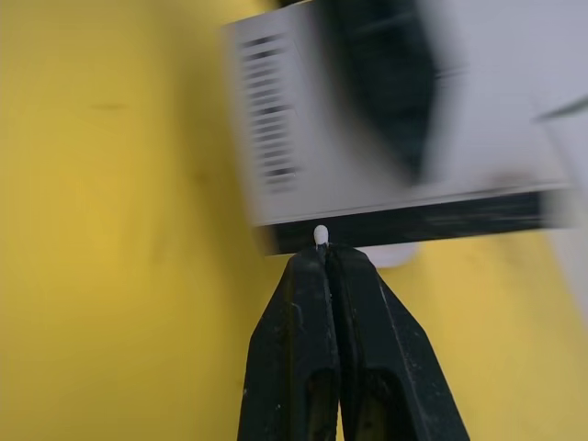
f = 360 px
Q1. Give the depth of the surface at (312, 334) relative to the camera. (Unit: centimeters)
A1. 6

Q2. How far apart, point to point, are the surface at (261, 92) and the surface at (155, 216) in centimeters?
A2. 7

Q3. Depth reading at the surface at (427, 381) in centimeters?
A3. 6

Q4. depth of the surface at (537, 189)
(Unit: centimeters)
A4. 10

